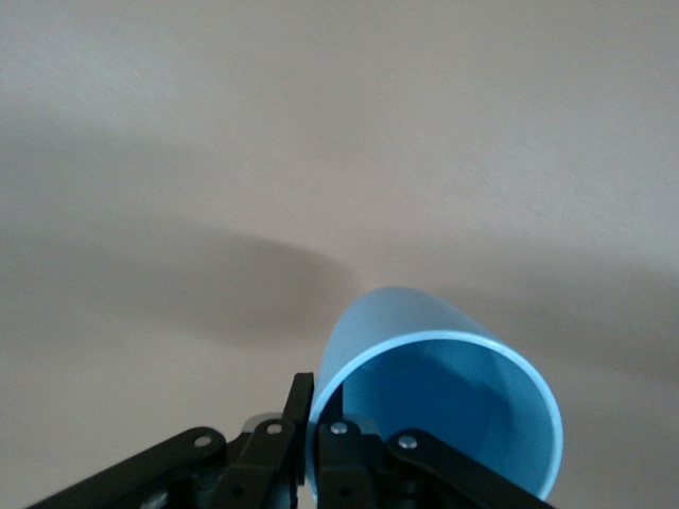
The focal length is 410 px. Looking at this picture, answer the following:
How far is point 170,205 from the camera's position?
268mm

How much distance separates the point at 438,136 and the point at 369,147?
46mm

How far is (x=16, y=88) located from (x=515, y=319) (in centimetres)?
36.0

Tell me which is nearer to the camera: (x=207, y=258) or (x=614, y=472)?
(x=207, y=258)

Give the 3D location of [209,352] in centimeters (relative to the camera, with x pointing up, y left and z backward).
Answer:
(-6.6, 9.4, -29.0)

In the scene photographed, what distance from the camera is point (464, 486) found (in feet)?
0.309

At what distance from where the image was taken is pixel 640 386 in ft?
1.042

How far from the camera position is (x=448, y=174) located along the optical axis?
0.904 ft

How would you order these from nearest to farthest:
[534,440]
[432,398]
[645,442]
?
[534,440], [432,398], [645,442]

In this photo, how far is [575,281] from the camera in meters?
0.298

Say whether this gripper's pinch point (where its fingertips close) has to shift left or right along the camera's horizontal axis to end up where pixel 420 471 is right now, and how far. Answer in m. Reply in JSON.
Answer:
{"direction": "right", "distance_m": 0.029}

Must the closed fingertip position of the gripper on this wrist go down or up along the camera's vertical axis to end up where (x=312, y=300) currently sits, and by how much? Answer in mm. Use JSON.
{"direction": "up", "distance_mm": 33}

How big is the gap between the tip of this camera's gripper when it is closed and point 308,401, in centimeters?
2.7

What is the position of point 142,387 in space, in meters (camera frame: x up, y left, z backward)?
(-0.092, 0.143, -0.292)

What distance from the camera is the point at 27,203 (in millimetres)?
261

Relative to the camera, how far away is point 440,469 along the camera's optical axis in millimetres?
100

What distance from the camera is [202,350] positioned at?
0.950ft

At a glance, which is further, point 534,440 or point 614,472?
point 614,472

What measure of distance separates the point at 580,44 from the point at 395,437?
0.915 ft

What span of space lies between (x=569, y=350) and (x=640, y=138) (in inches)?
6.22

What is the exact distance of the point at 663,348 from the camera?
1.024ft

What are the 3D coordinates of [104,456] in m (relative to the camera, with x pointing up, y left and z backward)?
(-0.146, 0.176, -0.301)

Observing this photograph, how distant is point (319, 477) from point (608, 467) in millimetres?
348

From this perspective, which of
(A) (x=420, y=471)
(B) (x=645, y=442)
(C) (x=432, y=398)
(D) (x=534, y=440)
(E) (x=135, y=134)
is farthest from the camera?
(B) (x=645, y=442)

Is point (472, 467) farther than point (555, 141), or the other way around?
point (555, 141)

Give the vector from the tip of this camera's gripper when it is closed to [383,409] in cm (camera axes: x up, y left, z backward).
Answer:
(-1.3, -3.1, -4.1)

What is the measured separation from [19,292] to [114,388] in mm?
90
